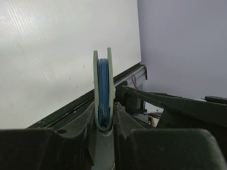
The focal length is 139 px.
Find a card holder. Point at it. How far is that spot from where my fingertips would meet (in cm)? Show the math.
Where the fingertips would meet: at (108, 104), depth ~ 14.9 cm
Card holder: at (103, 88), depth ~ 11.3 cm
Ahead = object depth - fingertip depth = 11.3 - 14.9 = -3.6 cm
Right of the fingertips ~ -0.3 cm
Down from the fingertips ~ -1.7 cm
Distance = sqrt(ahead**2 + right**2 + down**2) = sqrt((-3.6)**2 + (-0.3)**2 + (-1.7)**2) = 4.0 cm
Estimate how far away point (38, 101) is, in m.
0.34
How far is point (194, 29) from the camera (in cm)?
57.3
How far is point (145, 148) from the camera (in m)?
0.03
